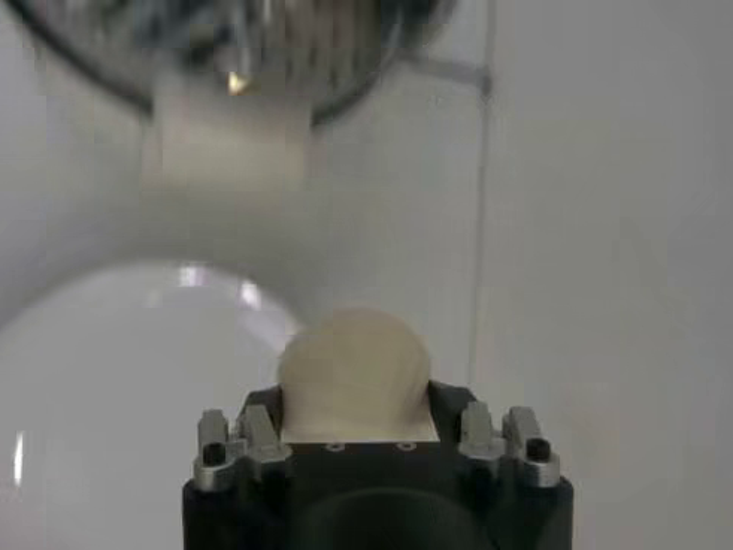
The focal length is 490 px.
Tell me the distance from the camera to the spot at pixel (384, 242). I'd say 522 millimeters.
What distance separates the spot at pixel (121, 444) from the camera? It's roughly 400 millimeters from the lens.
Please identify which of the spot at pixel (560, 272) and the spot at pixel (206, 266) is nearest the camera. It looks like the spot at pixel (206, 266) is nearer.
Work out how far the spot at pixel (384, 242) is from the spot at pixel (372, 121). Approximately 127 millimeters.
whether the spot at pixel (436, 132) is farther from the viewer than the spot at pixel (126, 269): Yes.
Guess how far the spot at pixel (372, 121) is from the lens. About 520 millimeters from the camera.
